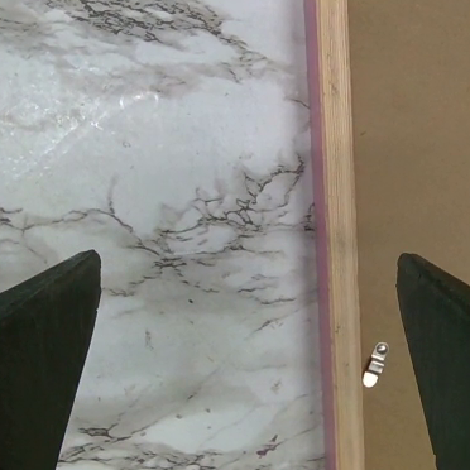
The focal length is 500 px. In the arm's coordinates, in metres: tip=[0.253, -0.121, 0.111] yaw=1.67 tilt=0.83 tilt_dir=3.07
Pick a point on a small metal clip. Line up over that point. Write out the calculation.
Small metal clip: at (374, 369)
Spot straight below the gripper: (219, 228)
Offset right in the image ≈ 0.082 m
Offset up in the image ≈ -0.076 m
Image right, in the arm's axes = (cos(yaw), sin(yaw)) = (cos(1.67), sin(1.67)) = (-0.099, 0.995)
Image up, in the arm's axes = (-sin(yaw), cos(yaw)) = (-0.995, -0.099)
Move = offset right * image right + offset up * image up = 0.082 * (-0.099, 0.995) + (-0.076) * (-0.995, -0.099) = (0.068, 0.089) m
New position = tip + move = (0.253, -0.121) + (0.068, 0.089) = (0.321, -0.032) m
Distance to move = sqrt(0.068^2 + 0.089^2) = 0.112 m
Already lined up (within 0.02 m)? 0.112 >= 0.02, so no
